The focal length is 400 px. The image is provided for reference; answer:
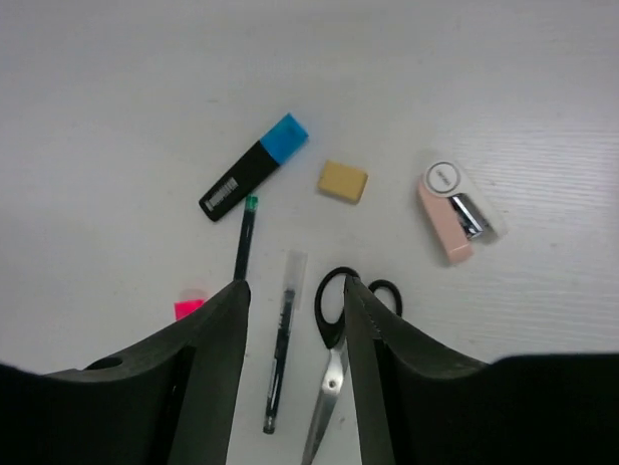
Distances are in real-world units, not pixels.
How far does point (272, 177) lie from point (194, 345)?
0.247 metres

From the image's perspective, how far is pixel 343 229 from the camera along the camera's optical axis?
0.993 feet

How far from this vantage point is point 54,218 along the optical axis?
1.245 feet

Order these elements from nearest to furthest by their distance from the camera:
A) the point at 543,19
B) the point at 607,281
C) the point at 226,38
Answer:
the point at 607,281 → the point at 543,19 → the point at 226,38

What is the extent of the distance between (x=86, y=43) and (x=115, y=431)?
17.36 inches

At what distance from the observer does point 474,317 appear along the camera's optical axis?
27.2 cm

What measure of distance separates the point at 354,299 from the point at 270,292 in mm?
200

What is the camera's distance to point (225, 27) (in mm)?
347

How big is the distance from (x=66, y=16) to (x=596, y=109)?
1.566ft

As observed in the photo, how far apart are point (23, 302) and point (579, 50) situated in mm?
514

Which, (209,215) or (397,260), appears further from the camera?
(209,215)

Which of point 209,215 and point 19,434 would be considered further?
point 209,215

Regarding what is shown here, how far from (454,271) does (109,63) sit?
36.3 centimetres

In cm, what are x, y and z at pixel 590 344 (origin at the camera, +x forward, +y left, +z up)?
(25.2, -18.1, -7.3)

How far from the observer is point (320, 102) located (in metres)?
0.317

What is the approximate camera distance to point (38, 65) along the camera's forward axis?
0.402m

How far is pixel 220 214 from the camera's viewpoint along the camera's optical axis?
12.64 inches

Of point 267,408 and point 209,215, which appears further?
point 209,215

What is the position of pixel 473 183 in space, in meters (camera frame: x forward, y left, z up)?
(0.259, -0.107, 0.032)

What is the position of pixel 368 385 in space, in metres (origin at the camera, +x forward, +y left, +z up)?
(0.080, -0.012, -0.031)

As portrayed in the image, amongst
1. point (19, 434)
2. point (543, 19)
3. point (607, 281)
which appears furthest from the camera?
point (543, 19)

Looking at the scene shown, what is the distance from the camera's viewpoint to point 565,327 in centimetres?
25.7

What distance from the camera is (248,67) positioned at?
337 mm
